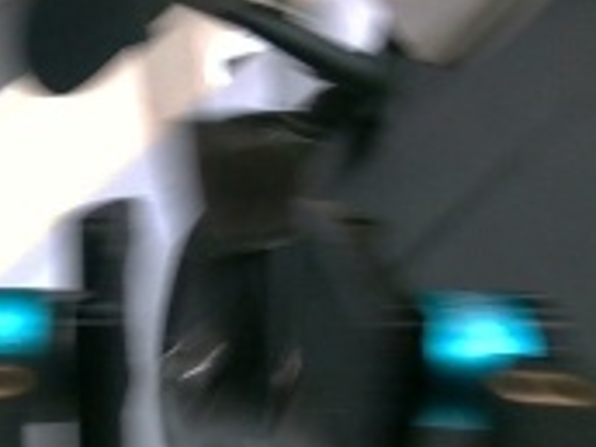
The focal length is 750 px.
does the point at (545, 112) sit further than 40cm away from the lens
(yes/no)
no

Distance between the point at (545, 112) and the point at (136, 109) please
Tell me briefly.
That's roughly 16.5cm.

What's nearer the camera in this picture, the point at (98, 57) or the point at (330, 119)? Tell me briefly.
That would be the point at (98, 57).

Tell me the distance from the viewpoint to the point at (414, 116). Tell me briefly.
Looks like 30.8cm.

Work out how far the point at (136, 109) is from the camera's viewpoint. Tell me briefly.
About 33.1cm from the camera.

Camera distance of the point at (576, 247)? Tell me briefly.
Maybe 28.6cm.

